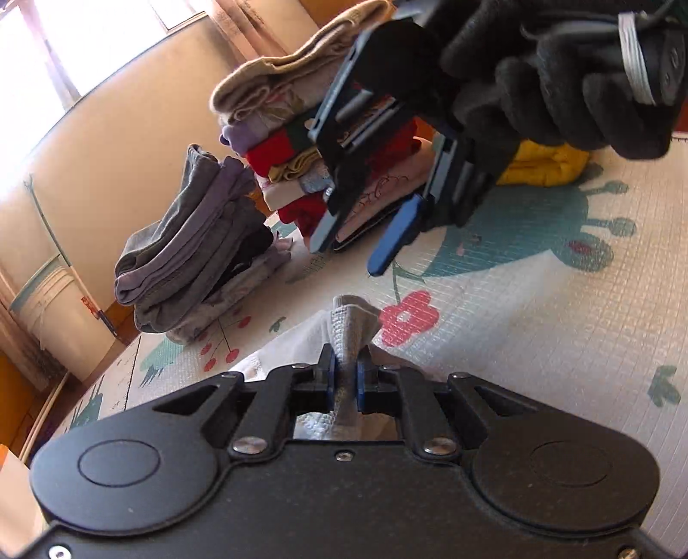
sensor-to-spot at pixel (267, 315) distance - 405 mm
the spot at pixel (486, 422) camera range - 64 mm
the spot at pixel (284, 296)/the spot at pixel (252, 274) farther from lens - the spot at pixel (252, 274)
